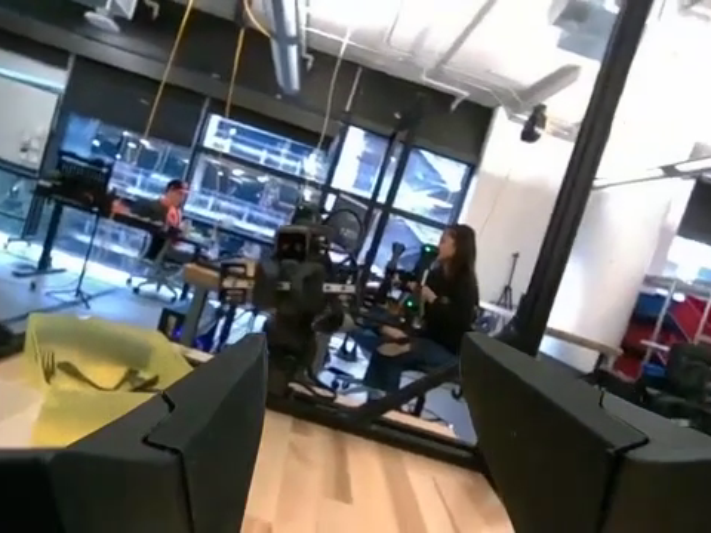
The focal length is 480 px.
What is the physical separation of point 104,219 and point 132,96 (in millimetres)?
1253

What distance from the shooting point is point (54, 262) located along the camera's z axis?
4109 millimetres

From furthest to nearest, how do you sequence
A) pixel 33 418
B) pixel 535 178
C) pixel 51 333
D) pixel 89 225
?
pixel 535 178 → pixel 89 225 → pixel 51 333 → pixel 33 418

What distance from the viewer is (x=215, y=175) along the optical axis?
454.4cm

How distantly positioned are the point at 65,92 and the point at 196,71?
1.22 m

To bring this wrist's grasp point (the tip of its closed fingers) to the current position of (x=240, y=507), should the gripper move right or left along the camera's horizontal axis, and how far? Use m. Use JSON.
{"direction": "left", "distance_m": 0.023}

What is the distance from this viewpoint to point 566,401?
0.07m

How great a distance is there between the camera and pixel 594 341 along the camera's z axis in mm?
3884

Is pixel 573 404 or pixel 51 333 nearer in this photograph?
pixel 573 404

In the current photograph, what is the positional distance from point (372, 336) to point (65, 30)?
13.518 feet

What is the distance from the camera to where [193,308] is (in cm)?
200.7

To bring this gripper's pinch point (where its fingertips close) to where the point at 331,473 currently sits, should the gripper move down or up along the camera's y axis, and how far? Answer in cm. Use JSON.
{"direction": "down", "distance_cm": 24.3}

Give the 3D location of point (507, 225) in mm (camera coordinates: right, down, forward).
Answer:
(1481, -401, 4846)

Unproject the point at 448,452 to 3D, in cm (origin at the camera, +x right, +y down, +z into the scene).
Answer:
(14.6, 29.8, 77.7)

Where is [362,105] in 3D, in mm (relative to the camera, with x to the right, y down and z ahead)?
(54, -1593, 4781)

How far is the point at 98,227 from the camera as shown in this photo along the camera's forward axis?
13.798ft

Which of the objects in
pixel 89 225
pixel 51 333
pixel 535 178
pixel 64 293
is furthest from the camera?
pixel 535 178

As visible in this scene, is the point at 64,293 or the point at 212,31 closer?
the point at 64,293

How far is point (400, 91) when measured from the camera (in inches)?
190.54

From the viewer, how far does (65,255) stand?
4160 millimetres

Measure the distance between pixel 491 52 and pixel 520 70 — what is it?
1.232 feet

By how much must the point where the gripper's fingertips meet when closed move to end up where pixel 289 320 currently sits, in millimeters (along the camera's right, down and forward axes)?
(-105, 63, 627)

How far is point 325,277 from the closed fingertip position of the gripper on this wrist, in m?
0.50

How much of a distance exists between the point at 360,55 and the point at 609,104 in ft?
14.04

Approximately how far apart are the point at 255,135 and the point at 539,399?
480.3 cm

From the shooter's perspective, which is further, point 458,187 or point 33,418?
point 458,187

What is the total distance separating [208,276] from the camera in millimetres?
1956
